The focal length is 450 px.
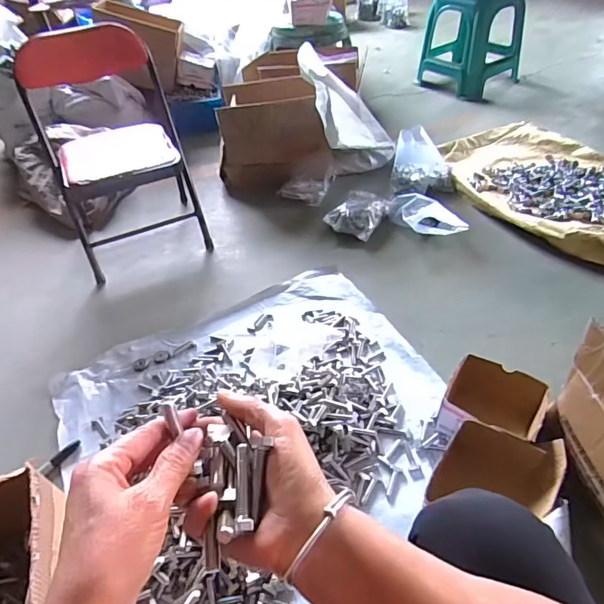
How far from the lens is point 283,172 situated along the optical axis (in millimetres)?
1447

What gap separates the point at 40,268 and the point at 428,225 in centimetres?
111.6

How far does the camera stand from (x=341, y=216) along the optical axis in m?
1.261

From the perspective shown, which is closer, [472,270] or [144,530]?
[144,530]

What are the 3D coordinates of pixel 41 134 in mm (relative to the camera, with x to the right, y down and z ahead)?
(-652, -420, 1135)

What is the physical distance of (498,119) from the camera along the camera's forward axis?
1800 mm

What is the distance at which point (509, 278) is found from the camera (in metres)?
1.080

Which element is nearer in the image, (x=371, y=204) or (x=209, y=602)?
(x=209, y=602)

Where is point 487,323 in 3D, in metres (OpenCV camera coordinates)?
(0.422, 0.048, 1.031)

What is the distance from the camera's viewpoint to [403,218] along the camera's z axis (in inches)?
48.71

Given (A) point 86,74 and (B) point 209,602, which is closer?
(B) point 209,602

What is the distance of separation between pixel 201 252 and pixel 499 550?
1.111 m

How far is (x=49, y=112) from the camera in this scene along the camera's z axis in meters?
1.681

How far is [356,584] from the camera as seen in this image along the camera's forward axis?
0.814 ft

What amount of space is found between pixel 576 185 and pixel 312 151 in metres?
0.770

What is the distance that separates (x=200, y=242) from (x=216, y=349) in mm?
428

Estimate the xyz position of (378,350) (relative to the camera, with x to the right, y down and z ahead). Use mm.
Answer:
(161, 104, 963)

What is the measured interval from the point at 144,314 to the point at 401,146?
0.851m

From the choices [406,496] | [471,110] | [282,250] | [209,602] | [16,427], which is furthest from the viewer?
[471,110]

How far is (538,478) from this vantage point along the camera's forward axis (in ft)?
2.304

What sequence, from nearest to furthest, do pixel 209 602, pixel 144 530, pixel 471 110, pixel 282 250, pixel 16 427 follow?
pixel 144 530
pixel 209 602
pixel 16 427
pixel 282 250
pixel 471 110

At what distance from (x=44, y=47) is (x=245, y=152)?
1.908ft

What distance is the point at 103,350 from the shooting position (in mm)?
1039
